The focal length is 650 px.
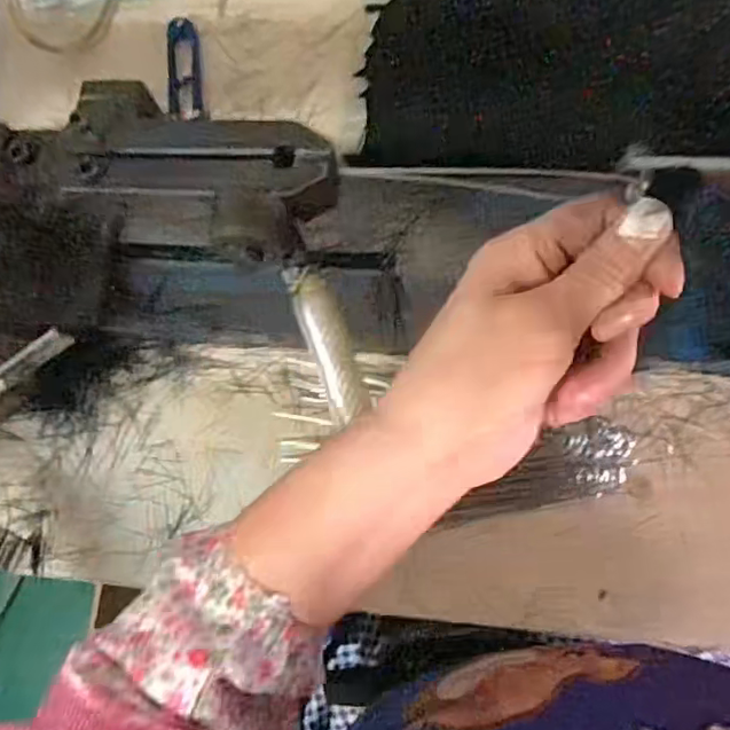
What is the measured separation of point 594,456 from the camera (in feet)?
1.21

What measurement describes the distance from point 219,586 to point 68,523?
229mm

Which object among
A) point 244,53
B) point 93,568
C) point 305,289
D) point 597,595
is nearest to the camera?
point 305,289

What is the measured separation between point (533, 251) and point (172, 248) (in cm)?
25.0

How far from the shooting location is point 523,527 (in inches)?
15.27

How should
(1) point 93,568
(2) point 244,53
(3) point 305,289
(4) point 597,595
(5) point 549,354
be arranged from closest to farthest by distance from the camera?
1. (5) point 549,354
2. (3) point 305,289
3. (4) point 597,595
4. (1) point 93,568
5. (2) point 244,53

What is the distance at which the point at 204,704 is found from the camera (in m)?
0.23

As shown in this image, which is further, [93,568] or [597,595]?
[93,568]

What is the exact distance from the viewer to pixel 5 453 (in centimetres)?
43.6

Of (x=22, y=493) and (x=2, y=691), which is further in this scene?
(x=22, y=493)

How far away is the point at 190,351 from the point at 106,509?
119mm

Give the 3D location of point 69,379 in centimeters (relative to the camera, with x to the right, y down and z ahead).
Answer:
(-19.7, 1.1, 43.8)

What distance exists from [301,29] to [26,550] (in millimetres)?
398

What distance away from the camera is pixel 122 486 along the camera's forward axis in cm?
42.6

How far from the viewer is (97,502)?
428mm

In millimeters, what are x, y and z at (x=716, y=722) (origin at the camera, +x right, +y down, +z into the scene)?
(132, 134, 232)

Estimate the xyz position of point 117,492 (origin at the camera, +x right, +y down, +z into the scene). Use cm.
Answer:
(-16.2, 8.4, 42.5)

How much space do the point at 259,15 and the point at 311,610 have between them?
0.40 m

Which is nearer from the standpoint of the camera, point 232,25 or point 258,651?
point 258,651

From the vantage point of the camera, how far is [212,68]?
459 millimetres

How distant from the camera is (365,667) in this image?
42.8 centimetres

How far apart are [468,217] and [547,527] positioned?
0.19 metres

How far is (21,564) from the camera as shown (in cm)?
42.4
